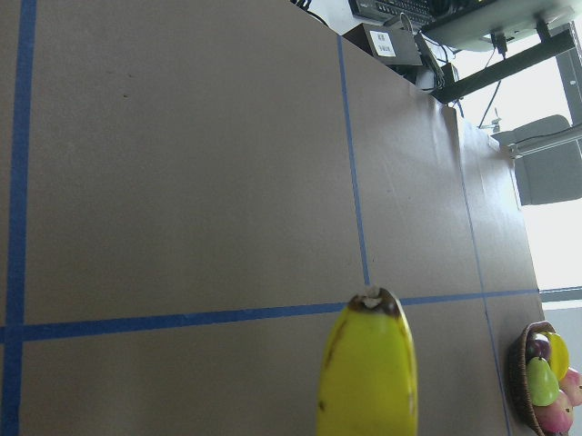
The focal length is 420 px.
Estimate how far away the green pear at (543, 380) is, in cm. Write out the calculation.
Real size ≈ 5.4 cm
Edges: (527, 384), (556, 378)
Size in pixels = √((556 - 527)² + (384 - 378)²) = 30 px
Distance = focal length · real size / size in pixels = 420 · 5.4 / 30 = 75.6 cm
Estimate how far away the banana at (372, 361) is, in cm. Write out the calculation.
Real size ≈ 3.0 cm
Edges: (322, 361), (416, 361)
Size in pixels = 416 - 322 = 94 px
Distance = focal length · real size / size in pixels = 420 · 3.0 / 94 = 13.4 cm
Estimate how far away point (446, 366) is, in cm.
65.0
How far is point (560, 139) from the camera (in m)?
1.091
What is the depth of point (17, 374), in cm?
25.6
